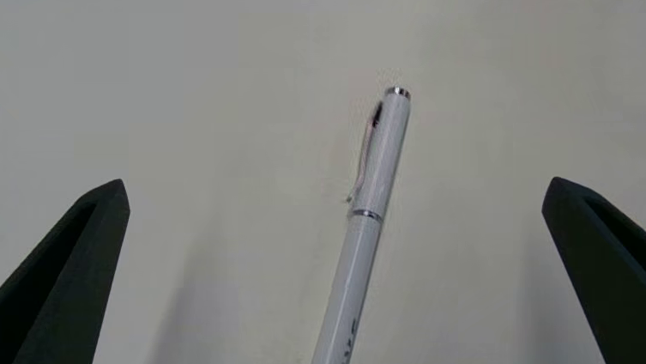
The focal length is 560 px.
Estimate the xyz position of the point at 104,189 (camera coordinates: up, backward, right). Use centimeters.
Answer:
(-0.2, -11.0, -4.4)

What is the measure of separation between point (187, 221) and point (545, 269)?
11.0 centimetres

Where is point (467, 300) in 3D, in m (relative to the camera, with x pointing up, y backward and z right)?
(-0.035, -0.160, 0.042)

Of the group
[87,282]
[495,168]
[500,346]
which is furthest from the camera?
[495,168]

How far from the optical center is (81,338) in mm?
88

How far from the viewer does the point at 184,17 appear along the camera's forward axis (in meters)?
0.220

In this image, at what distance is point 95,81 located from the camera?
0.677ft

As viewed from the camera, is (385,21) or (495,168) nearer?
(495,168)

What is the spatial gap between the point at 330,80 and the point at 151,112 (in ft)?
0.214

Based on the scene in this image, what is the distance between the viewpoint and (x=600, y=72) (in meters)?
0.198

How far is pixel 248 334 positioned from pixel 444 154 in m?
0.086

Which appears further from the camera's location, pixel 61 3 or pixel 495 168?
pixel 61 3

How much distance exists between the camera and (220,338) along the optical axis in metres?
0.157

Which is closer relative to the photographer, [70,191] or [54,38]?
[70,191]

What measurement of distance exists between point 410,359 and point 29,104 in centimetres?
16.2

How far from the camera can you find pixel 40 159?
19.0 cm

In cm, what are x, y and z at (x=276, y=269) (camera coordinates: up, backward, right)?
(-2.7, -16.6, -1.4)

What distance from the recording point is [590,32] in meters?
0.207

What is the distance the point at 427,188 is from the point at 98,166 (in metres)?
0.111

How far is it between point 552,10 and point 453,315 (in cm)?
12.5

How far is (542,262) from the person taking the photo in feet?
0.539

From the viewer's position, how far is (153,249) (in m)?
0.171

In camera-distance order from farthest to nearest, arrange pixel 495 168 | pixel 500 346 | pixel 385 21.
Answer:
pixel 385 21
pixel 495 168
pixel 500 346
